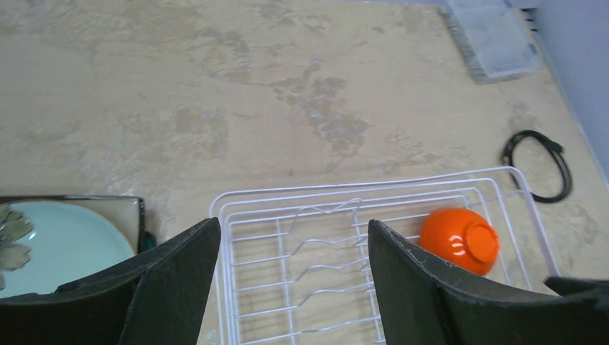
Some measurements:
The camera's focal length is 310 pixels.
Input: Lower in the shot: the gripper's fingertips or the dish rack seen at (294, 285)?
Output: the dish rack seen at (294, 285)
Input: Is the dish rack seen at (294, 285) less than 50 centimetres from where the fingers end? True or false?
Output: true
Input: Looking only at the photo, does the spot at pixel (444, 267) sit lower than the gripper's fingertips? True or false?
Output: true
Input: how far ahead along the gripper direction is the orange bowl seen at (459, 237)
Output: approximately 12.7 centimetres
